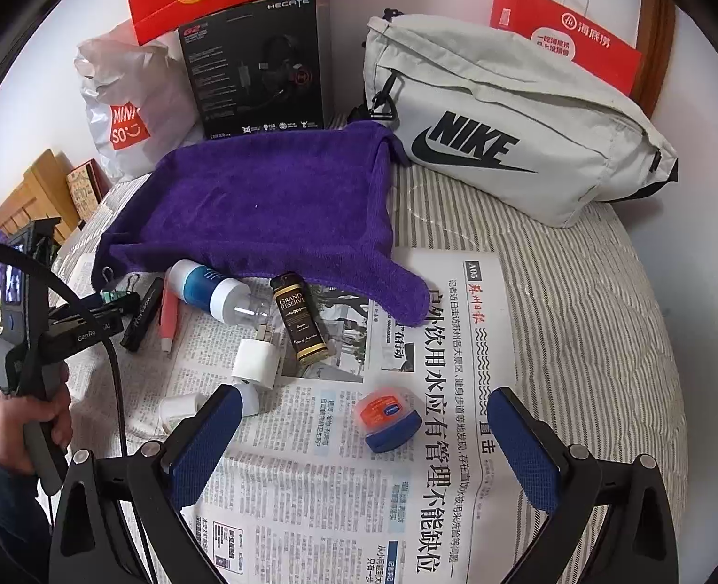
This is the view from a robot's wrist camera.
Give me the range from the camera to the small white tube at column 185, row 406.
15.6 cm
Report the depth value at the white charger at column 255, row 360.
18.0 cm
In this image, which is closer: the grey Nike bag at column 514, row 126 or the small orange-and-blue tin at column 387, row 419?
the small orange-and-blue tin
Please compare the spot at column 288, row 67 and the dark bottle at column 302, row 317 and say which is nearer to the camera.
the dark bottle at column 302, row 317
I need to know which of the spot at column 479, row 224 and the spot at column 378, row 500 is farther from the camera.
the spot at column 479, row 224
